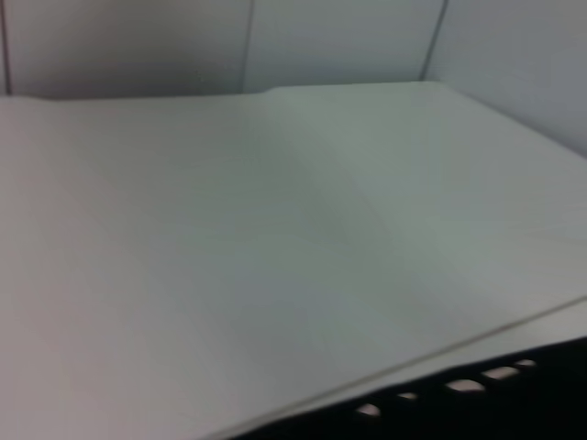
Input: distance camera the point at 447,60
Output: 108.2 centimeters
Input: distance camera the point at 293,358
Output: 42.5 centimeters
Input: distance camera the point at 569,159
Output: 85.2 centimeters
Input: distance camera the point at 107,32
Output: 74.6 centimeters
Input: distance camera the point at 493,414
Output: 40.8 centimeters
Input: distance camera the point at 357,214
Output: 62.0 centimeters
